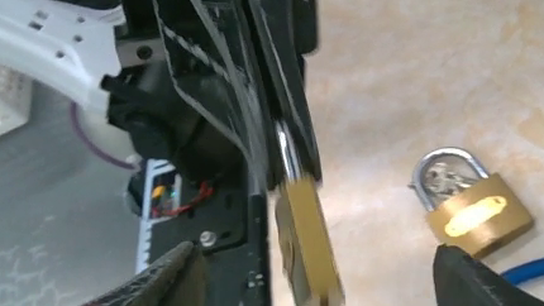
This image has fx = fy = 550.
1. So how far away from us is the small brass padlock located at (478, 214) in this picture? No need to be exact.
0.41 m
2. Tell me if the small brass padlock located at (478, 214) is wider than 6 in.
no
